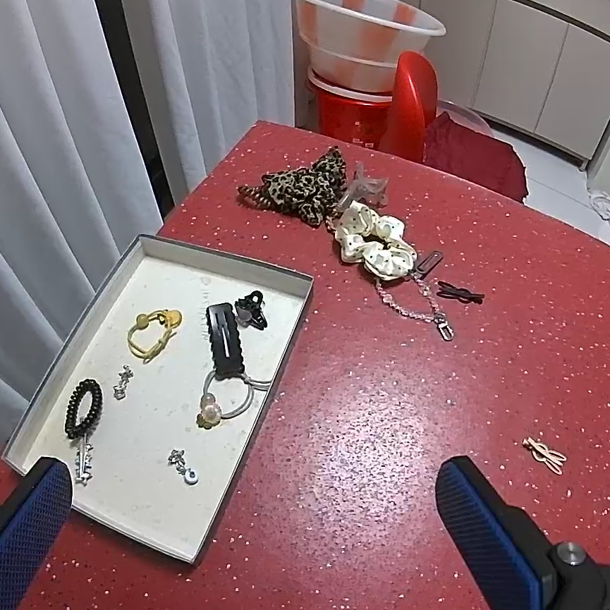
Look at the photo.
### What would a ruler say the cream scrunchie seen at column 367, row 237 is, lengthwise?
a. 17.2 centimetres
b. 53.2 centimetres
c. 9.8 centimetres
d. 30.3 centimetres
c

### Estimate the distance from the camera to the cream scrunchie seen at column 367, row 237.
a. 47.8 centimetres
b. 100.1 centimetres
a

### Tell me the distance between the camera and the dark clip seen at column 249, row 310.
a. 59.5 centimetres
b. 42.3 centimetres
b

